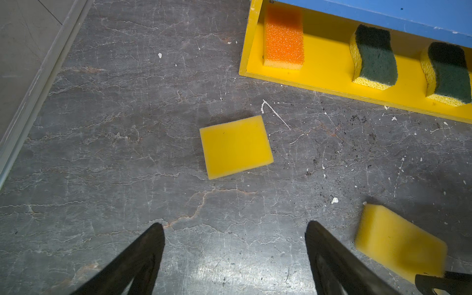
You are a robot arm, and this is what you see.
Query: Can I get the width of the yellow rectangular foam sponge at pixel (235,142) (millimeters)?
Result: ~97 millimeters.
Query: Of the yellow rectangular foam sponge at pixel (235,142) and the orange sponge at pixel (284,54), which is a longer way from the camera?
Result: The orange sponge.
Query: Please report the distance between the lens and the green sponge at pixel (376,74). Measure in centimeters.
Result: ~29 centimeters.
